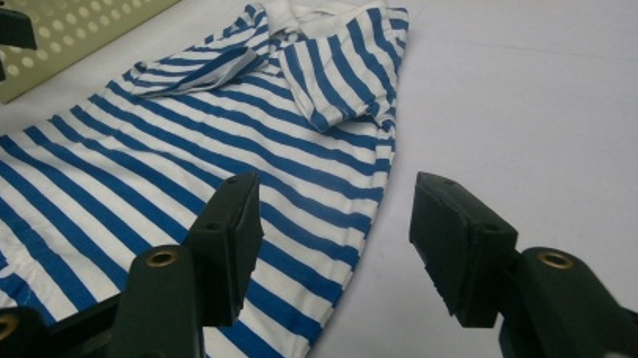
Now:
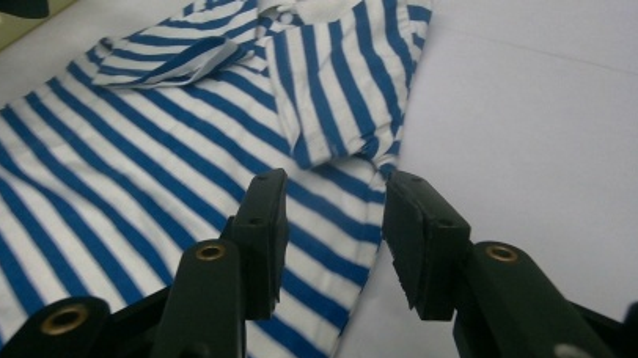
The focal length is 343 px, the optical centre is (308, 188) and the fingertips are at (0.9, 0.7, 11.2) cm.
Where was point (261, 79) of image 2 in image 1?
[276, 79]
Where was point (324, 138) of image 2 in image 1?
[335, 107]
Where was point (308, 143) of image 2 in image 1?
[322, 113]
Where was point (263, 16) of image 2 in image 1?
[273, 38]
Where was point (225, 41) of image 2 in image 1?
[246, 50]
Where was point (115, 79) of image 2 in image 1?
[150, 89]
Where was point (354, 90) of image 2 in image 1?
[354, 77]
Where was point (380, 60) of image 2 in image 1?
[372, 56]
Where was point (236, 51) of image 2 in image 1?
[255, 58]
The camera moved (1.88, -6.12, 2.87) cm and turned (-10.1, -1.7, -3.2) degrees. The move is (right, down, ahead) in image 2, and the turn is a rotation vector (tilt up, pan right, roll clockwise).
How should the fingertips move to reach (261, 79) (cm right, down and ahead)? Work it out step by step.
Same point in image 1: (276, 79)
Lens distortion: small
With the camera's turn undone = (276, 79) rotated by (10.1, 1.7, 3.2) degrees = (293, 7)
Shift in y = 7 - 79 = -72 px
Pixels from centre = 7 - 188 = -181 px
Depth = (focal length × move down - pixels from centre × move ahead) / shift = (343 × (-6.12) - (-181) × 2.87) / (-72) = (-2099.16 - (-519.47)) / (-72) = -1579.69 / (-72) = 21.9 cm
Right of the camera = (x - centre x) × depth / focal length = (261 - 308) × 21.9 / 343 = -3.0 cm
Down from the camera = (y - centre y) × depth / focal length = (79 - 188) × 21.9 / 343 = -7.0 cm
From the fingertips = (right, down, depth) - fingertips = (-3.0, -7.0, 21.9) - (0.9, 0.7, 11.2) = (-3.9, -7.7, 10.7) cm
Would the fingertips close on that exact spot? no
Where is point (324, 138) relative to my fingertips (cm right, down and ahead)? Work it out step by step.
Same point in image 1: (335, 107)
Lens distortion: small
With the camera's turn undone = (335, 107) rotated by (10.1, 1.7, 3.2) degrees = (354, 41)
Shift in y = 41 - 138 = -97 px
Pixels from centre = 41 - 188 = -147 px
Depth = (focal length × move down - pixels from centre × move ahead) / shift = (343 × (-6.12) - (-147) × 2.87) / (-97) = (-2099.16 - (-421.89)) / (-97) = -1677.27 / (-97) = 17.3 cm
Right of the camera = (x - centre x) × depth / focal length = (324 - 308) × 17.3 / 343 = 0.8 cm
Down from the camera = (y - centre y) × depth / focal length = (138 - 188) × 17.3 / 343 = -2.5 cm
From the fingertips = (right, down, depth) - fingertips = (0.8, -2.5, 17.3) - (0.9, 0.7, 11.2) = (-0.1, -3.2, 6.1) cm
Would the fingertips close on that exact spot? no
